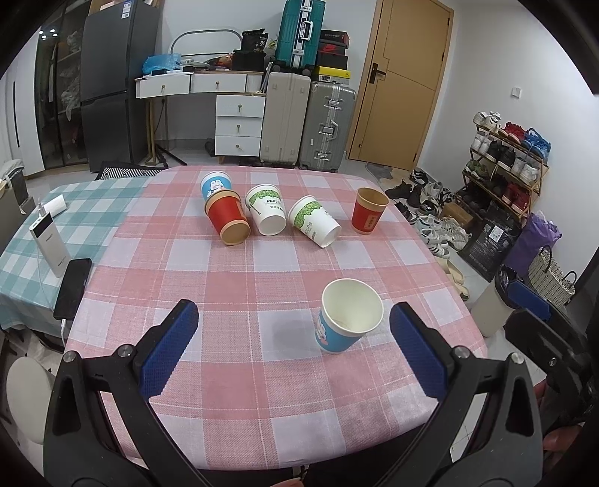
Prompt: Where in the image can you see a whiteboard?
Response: Not in this picture.

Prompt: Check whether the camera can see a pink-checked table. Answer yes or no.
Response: Yes.

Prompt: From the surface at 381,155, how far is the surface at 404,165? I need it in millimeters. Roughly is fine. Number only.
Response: 449

